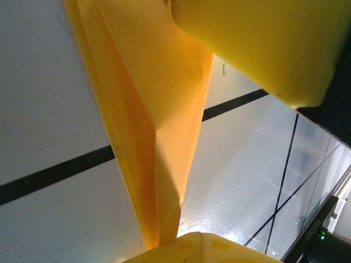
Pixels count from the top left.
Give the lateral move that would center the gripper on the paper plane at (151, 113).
0.012 meters to the left
